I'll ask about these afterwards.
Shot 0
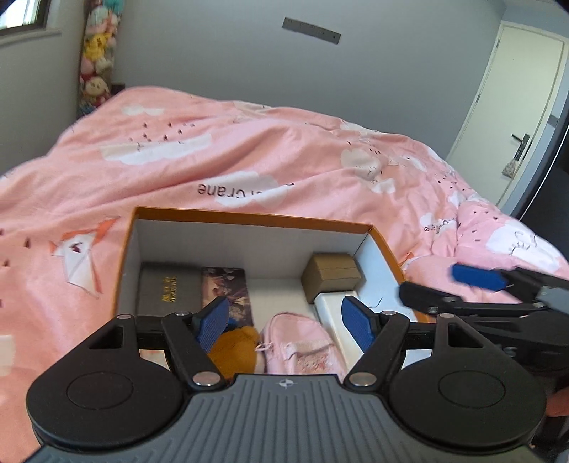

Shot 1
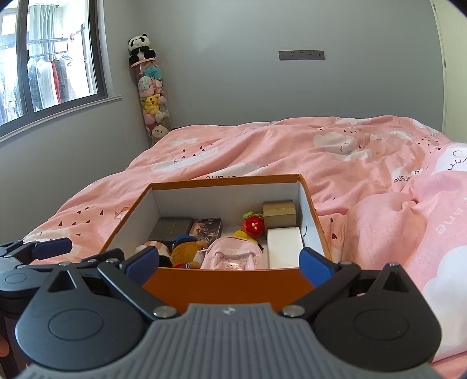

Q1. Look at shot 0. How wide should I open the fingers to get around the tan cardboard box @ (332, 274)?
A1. My estimate is 5.3 centimetres.

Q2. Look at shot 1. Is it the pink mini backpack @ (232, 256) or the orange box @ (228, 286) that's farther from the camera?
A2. The pink mini backpack is the more distant one.

